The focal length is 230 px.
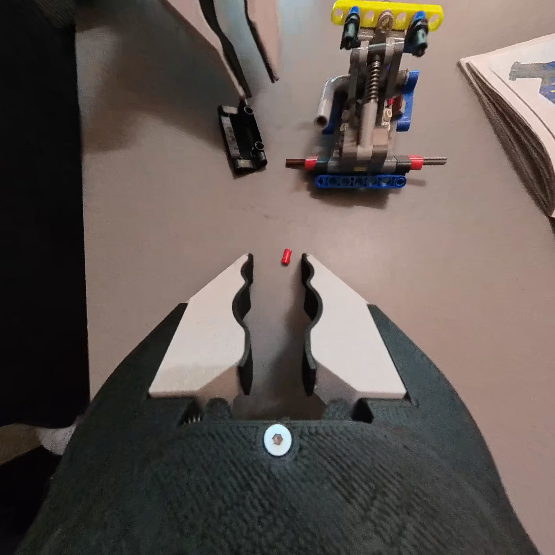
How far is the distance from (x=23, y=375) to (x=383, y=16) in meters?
0.284

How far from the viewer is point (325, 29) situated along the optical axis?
19.6 cm

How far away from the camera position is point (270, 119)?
0.183 meters

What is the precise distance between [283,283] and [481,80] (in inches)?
8.13

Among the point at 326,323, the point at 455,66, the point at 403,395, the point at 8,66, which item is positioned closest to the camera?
the point at 403,395

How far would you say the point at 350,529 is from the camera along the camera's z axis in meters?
0.039

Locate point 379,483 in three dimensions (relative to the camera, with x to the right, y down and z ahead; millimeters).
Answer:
(19, 38, 44)

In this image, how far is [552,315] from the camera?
14.1 cm

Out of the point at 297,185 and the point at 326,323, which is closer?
the point at 326,323

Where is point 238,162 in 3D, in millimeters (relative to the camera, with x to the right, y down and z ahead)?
(-28, -82, 166)

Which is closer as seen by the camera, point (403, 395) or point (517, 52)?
point (403, 395)

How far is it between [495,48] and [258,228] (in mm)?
231

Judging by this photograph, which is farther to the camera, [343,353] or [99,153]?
[99,153]

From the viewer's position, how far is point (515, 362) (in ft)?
0.447

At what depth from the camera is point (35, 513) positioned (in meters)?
0.176

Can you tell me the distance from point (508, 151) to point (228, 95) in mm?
212

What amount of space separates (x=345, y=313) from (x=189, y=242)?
0.408 ft

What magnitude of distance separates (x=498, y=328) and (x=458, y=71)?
0.633 ft

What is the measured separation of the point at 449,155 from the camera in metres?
0.166

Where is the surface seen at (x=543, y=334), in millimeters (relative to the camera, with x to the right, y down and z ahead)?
(158, 34, 139)

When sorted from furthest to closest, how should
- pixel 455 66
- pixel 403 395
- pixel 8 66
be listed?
pixel 455 66, pixel 8 66, pixel 403 395

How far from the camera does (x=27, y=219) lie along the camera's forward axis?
150 mm

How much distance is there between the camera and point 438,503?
42 millimetres
